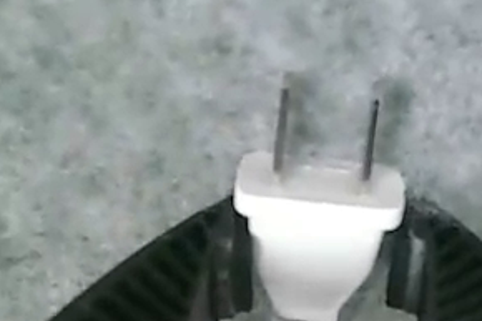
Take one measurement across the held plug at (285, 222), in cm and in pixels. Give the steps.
Physical size ~ 2.4 cm
Endpoints: (234, 197), (373, 265)
Apparent size = sqrt((373 - 234)**2 + (265 - 197)**2) = 155 px
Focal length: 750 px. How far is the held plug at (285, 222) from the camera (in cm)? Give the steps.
Depth = focal length * physical size / apparent size = 750 * 2.4 / 155 = 11.6 cm
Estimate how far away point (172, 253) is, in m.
0.106
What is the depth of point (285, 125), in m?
0.115
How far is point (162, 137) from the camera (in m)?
0.116
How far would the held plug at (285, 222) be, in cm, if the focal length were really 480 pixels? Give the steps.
Depth = focal length * physical size / apparent size = 480 * 2.4 / 155 = 7.4 cm
